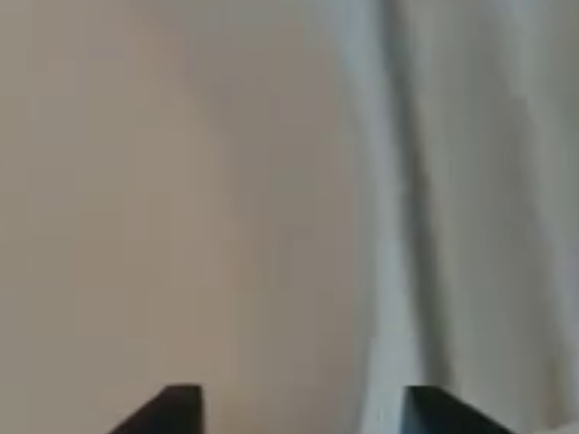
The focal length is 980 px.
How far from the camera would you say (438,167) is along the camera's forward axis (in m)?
0.400

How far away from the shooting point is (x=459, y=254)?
378 millimetres

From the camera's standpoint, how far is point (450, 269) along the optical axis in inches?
14.88

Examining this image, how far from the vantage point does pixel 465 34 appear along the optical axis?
1.372 feet

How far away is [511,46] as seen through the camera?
400mm

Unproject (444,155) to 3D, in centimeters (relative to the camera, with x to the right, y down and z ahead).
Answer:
(6.2, -2.5, 40.1)

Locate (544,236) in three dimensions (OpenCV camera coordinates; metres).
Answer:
(0.091, 0.007, 0.358)

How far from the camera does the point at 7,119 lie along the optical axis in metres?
0.141

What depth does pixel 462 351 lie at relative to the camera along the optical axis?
0.360 metres

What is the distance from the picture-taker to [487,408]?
345mm

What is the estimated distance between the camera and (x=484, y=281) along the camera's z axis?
14.42 inches
